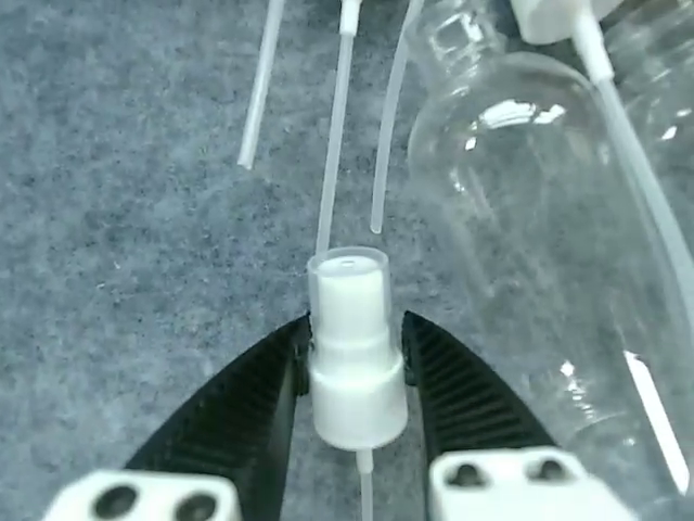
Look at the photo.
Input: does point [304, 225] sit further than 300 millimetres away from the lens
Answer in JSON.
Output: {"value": false}
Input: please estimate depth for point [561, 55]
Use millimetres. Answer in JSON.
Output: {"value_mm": 121}
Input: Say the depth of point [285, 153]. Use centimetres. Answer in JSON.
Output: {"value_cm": 13.3}
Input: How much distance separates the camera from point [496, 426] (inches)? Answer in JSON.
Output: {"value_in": 3.5}
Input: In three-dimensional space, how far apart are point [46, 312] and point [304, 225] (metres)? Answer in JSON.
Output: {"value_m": 0.082}
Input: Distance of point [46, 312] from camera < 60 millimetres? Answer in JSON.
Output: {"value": false}
